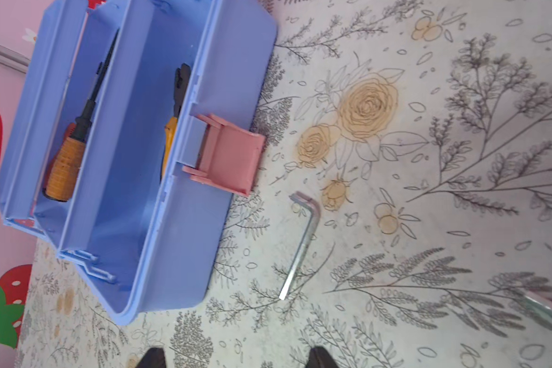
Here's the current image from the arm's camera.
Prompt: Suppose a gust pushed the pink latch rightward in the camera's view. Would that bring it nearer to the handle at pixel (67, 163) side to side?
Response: No

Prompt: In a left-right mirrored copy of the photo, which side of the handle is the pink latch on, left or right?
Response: Left

